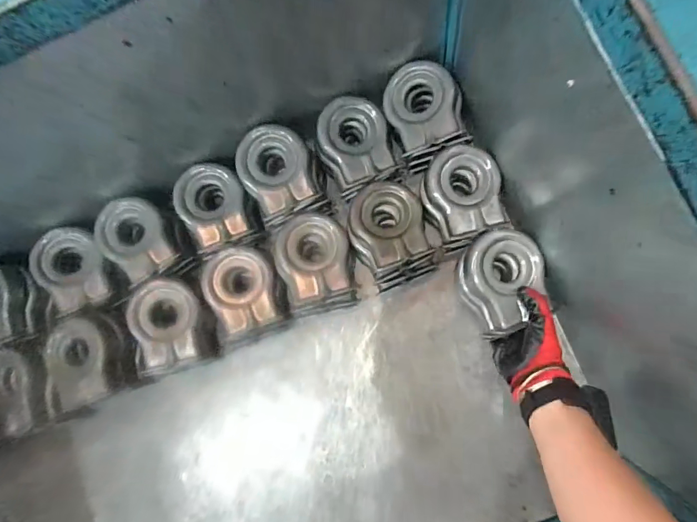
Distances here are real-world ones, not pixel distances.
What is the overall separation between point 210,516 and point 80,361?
28.9cm

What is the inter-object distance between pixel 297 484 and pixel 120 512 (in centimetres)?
26.6

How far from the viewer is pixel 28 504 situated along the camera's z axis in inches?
26.55

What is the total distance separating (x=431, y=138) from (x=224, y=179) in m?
0.287

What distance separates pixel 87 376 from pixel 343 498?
1.275 ft

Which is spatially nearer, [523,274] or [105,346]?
[523,274]

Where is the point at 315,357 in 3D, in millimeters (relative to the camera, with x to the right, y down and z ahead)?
(-48, 145, 624)

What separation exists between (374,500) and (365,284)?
308 mm

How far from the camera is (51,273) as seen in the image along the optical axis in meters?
0.631

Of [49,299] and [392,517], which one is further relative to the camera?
[49,299]

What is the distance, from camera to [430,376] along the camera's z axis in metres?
0.608

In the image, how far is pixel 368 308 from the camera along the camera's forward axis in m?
0.620

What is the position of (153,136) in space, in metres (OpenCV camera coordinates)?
(-0.244, -0.158, 0.544)

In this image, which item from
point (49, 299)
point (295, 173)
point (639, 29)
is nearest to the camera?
point (639, 29)

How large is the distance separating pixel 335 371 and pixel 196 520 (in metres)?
0.296

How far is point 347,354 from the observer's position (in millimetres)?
616

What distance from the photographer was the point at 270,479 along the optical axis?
0.613 meters

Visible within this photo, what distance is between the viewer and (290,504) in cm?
60.4

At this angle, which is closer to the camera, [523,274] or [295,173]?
[523,274]

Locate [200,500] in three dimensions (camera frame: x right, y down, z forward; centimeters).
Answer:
(-21.6, 35.5, 62.6)

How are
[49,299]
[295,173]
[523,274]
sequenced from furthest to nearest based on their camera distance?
[49,299] > [295,173] > [523,274]

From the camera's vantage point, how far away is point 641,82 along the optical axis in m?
0.235

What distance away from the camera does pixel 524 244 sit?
1.652 feet
